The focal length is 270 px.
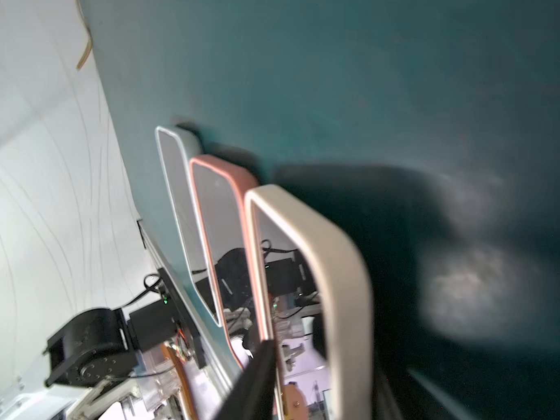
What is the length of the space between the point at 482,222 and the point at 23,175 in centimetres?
74.8

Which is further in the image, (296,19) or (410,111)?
(296,19)

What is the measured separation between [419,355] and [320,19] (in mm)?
96

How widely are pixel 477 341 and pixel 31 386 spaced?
483mm

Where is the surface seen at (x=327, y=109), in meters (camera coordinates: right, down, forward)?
(0.014, -0.027, 0.078)

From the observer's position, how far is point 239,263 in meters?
0.158

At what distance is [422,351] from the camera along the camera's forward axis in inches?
3.17

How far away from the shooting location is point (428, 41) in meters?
0.052

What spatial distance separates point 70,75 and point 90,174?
0.180m

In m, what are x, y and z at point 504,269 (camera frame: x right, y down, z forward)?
(0.050, 0.012, 0.055)

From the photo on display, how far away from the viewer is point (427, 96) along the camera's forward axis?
0.180ft

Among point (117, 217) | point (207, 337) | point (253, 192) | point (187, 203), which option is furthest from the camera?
point (117, 217)

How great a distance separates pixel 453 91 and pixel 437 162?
0.046 feet

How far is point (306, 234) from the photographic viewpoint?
0.246ft

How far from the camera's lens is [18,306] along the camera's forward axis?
0.652 m

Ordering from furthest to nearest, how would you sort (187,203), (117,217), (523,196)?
1. (117,217)
2. (187,203)
3. (523,196)

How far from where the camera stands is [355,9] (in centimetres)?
6.2

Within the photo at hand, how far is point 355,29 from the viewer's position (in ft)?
0.208

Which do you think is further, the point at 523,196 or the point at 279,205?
the point at 279,205

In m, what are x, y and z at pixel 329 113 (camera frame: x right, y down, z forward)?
(0.015, -0.026, 0.078)

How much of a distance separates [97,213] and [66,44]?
31.2 centimetres

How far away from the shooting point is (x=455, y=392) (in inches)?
2.94
